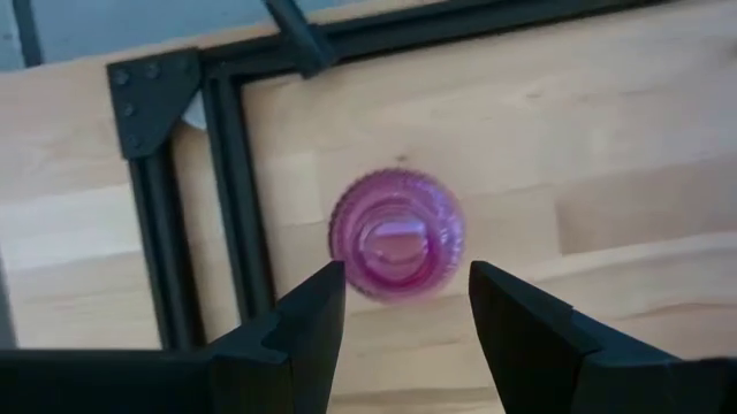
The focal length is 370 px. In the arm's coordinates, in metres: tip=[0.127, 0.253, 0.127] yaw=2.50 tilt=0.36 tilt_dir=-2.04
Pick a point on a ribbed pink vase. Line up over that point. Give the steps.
Ribbed pink vase: at (397, 217)
Where the gripper would land: (404, 264)
Error right in the picture ≈ -0.003 m
Error up in the picture ≈ 0.017 m
Picture right, in the arm's axes = (cos(yaw), sin(yaw)) = (cos(2.50), sin(2.50)) = (-0.801, 0.598)
Picture up, in the arm's axes = (-sin(yaw), cos(yaw)) = (-0.598, -0.801)
Move = error right × picture right + error up × picture up = -0.003 × (-0.801, 0.598) + 0.017 × (-0.598, -0.801) = (-0.008, -0.015) m
New position = tip + move = (0.127, 0.253) + (-0.008, -0.015) = (0.119, 0.238) m
Distance to move = √((-0.008)² + (-0.015)²) = 0.017 m
Lined up already (within 0.02 m)? 0.017 < 0.02, so yes
